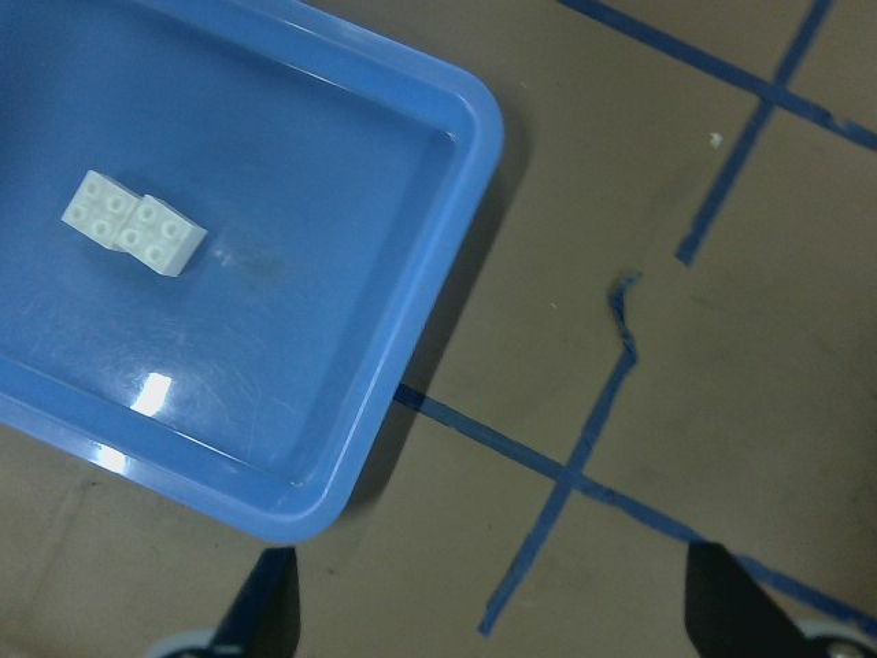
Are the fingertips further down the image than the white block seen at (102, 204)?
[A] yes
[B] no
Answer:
[A] yes
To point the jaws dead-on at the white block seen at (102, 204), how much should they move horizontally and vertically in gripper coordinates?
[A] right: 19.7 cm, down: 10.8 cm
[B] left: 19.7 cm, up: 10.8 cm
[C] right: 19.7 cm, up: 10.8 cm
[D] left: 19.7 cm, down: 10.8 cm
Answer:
[B] left: 19.7 cm, up: 10.8 cm
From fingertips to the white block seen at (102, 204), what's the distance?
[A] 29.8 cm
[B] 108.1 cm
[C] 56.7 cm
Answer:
[A] 29.8 cm
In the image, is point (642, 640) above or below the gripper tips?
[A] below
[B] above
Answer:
[A] below
